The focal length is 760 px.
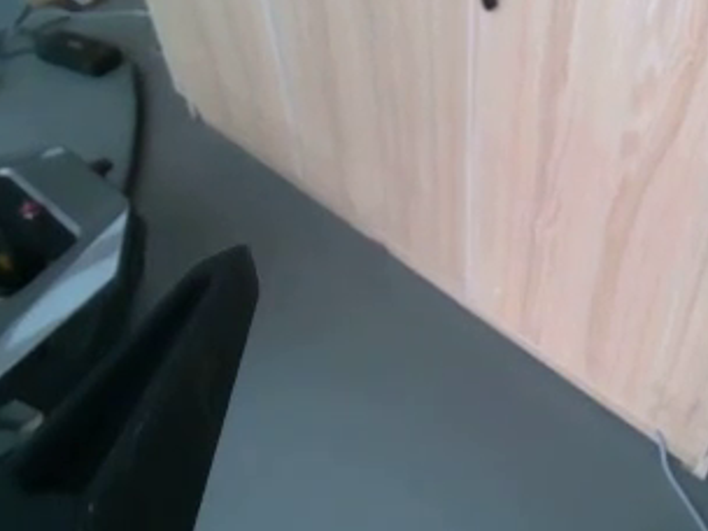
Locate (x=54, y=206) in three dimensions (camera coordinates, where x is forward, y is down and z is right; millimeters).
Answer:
(1119, -79, -392)

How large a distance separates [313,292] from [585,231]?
493 millimetres

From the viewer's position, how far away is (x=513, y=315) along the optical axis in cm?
106.9

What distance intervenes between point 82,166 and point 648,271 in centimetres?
79.1

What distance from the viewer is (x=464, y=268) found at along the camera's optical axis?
109.5cm

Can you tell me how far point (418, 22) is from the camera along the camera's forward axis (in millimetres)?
882

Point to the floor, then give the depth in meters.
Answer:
[480,494], 0.986 meters

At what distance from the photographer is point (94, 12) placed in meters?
1.720

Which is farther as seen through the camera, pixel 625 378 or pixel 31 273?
pixel 31 273

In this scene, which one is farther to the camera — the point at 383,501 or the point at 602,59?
the point at 383,501

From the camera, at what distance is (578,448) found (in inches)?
39.68

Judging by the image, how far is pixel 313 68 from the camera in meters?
1.090

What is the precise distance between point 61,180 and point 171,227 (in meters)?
0.226

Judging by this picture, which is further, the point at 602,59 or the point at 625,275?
the point at 625,275

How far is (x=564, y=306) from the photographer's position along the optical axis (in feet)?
3.174

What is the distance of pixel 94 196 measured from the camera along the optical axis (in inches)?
44.14

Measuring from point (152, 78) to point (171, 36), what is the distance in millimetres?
256

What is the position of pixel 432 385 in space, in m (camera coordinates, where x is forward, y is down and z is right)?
(1.093, 0.171, 0.116)
